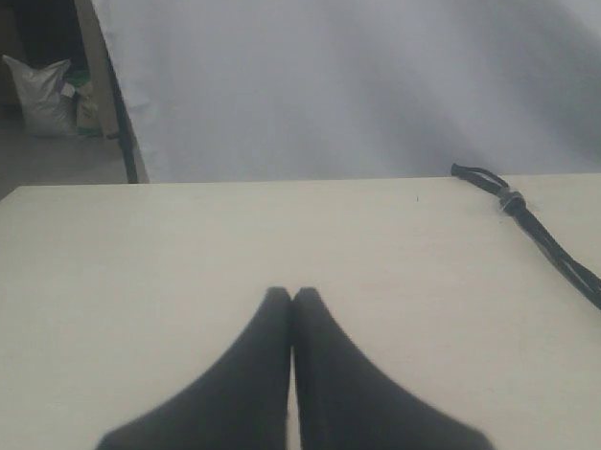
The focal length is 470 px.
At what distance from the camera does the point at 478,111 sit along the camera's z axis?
3.075 ft

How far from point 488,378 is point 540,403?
0.037 metres

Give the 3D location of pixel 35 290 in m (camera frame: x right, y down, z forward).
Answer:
(-0.269, 0.066, 0.485)

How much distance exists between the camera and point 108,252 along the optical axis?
550 mm

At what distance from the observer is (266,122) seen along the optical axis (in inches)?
34.47

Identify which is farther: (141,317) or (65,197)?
(65,197)

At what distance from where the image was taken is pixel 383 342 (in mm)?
404

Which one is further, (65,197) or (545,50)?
(545,50)

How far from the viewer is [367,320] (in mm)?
431

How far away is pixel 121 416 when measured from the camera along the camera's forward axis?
34.7 cm

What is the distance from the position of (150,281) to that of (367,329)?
233mm

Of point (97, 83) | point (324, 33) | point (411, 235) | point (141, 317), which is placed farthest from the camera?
point (97, 83)

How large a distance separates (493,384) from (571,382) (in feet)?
0.193

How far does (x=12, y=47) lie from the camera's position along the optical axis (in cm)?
211.3

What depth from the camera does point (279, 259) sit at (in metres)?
0.528

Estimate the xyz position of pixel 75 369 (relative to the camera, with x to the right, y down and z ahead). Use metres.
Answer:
(-0.182, 0.116, 0.388)

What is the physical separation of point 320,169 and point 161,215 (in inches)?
15.32

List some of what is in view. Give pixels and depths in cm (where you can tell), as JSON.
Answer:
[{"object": "cord", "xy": [557, 259]}, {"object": "white bag", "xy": [39, 92], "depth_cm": 192.9}]
